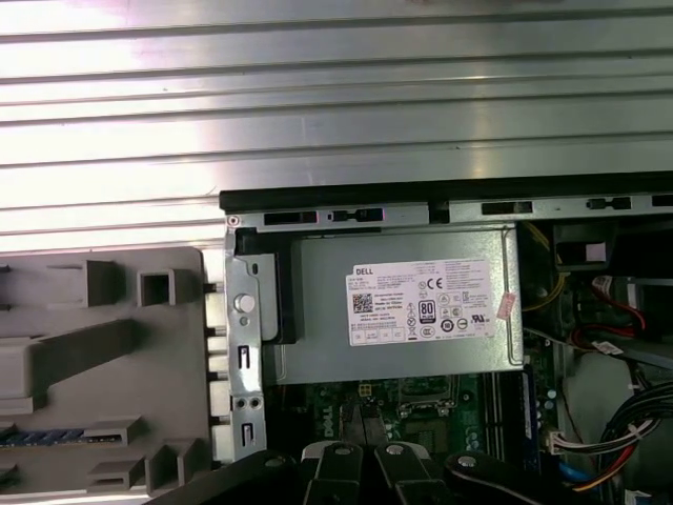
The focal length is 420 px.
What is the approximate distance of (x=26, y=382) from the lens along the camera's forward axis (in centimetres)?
22.7

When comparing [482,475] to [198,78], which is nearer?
[482,475]

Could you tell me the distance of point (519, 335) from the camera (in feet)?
0.728

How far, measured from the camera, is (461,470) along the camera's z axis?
0.096 meters

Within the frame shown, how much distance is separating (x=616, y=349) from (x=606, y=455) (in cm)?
9.9

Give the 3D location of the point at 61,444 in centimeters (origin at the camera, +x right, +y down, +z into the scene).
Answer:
(-22.5, 15.3, 33.6)

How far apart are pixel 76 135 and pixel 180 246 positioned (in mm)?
143

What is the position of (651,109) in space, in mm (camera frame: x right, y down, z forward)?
(299, -140, 391)

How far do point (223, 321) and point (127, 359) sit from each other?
0.090 m

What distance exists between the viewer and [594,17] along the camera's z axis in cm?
39.3

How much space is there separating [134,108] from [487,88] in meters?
0.330

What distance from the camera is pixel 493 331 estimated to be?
0.221 metres

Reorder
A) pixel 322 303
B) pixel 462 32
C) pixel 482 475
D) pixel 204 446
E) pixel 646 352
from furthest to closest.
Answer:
1. pixel 462 32
2. pixel 204 446
3. pixel 646 352
4. pixel 322 303
5. pixel 482 475

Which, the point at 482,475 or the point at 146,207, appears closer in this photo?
the point at 482,475

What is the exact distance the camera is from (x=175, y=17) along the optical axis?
1.262 feet

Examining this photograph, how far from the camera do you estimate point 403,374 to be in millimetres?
220

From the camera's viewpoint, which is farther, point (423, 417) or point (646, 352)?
point (423, 417)

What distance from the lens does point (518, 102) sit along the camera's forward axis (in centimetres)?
38.9

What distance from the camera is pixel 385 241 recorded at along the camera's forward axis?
221mm

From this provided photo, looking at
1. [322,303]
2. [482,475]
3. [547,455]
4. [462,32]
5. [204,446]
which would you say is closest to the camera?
[482,475]

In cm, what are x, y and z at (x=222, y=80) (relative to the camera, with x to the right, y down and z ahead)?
(-10.6, -16.4, 38.4)

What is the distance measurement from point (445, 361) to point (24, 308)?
366mm

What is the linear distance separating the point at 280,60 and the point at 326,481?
0.379 m
